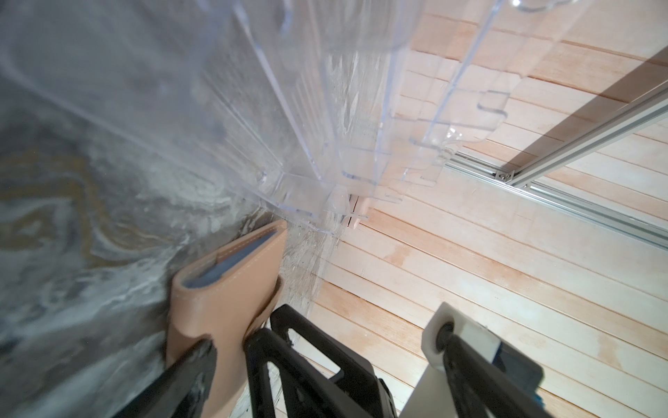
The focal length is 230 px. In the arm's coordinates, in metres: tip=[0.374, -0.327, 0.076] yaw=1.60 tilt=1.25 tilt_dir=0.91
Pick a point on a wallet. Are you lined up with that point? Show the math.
Wallet: pixel (226, 289)
Going straight down, the gripper lands at: (229, 296)
Gap right in the image ≈ 0.002 m
Gap up in the image ≈ 0.005 m
Image right, in the arm's axes = (cos(yaw), sin(yaw)) = (cos(1.60), sin(1.60)) = (-0.029, 1.000)
Image up, in the arm's axes = (-sin(yaw), cos(yaw)) = (-1.000, -0.029)
Move = gap right * image right + gap up * image up = 0.002 * (-0.029, 1.000) + 0.005 * (-1.000, -0.029) = (-0.005, 0.002) m
Target = tip + move = (0.374, -0.327) + (-0.005, 0.002) = (0.369, -0.325) m
Length of the move = sqrt((-0.005)^2 + 0.002^2) = 0.005 m
Lined up (within 0.02 m)? 0.005 < 0.02, so yes
